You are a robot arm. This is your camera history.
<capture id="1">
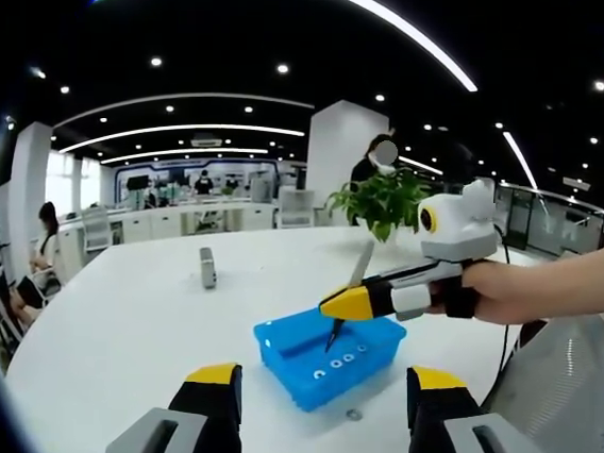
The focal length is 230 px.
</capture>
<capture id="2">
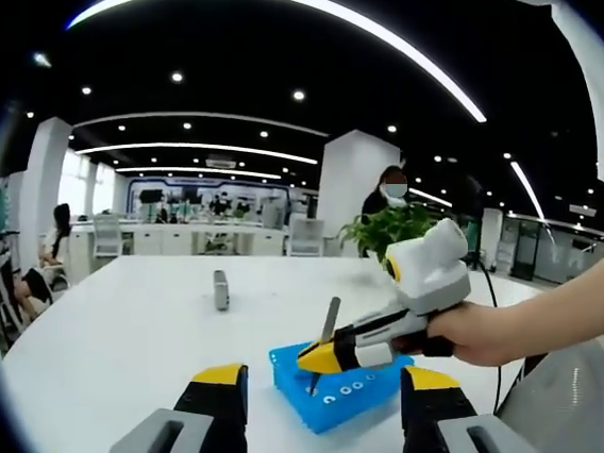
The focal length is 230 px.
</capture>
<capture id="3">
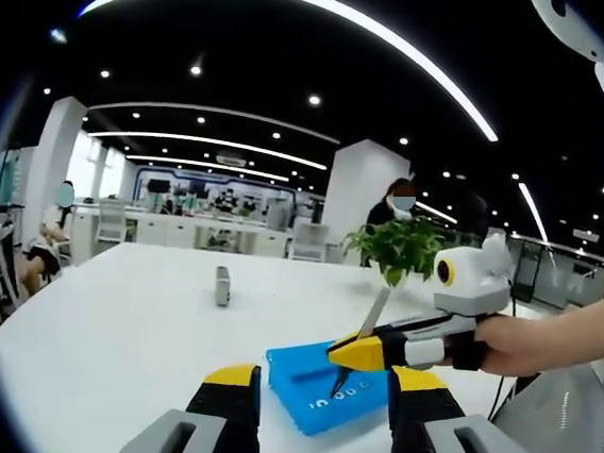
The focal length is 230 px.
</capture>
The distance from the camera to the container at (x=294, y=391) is nineteen centimetres.
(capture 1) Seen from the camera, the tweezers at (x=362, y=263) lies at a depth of twenty centimetres.
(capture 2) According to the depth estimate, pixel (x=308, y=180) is five hundred sixty-one centimetres from the camera.
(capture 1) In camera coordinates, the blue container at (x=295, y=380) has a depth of seventeen centimetres.
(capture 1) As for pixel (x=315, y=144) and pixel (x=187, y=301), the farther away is pixel (x=315, y=144).
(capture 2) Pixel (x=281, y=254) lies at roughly two hundred ninety-three centimetres from the camera.
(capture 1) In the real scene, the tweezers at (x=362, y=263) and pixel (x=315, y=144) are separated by three hundred ninety-nine centimetres, point to point.
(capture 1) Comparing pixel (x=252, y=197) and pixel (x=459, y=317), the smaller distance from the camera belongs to pixel (x=459, y=317).
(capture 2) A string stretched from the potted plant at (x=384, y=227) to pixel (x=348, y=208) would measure two hundred sixty-four centimetres.
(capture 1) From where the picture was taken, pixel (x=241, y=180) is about five hundred twenty-eight centimetres away.
